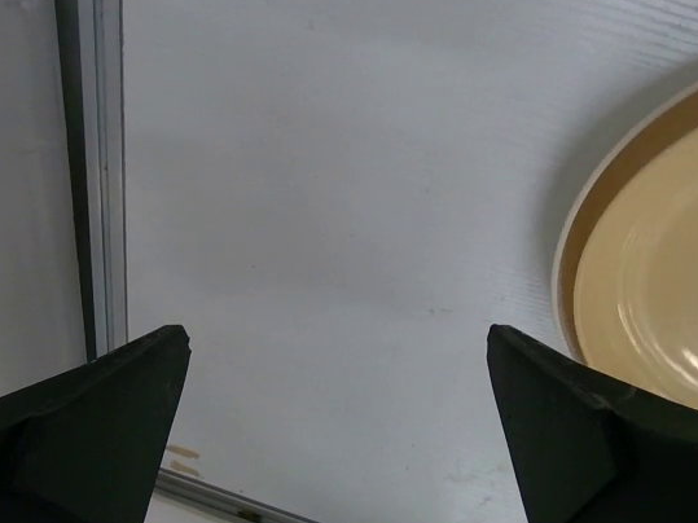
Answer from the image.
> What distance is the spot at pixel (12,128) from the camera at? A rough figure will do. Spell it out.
thirty-two centimetres
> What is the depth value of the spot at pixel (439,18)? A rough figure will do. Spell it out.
twenty-three centimetres
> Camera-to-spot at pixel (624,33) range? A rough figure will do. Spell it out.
twenty-two centimetres
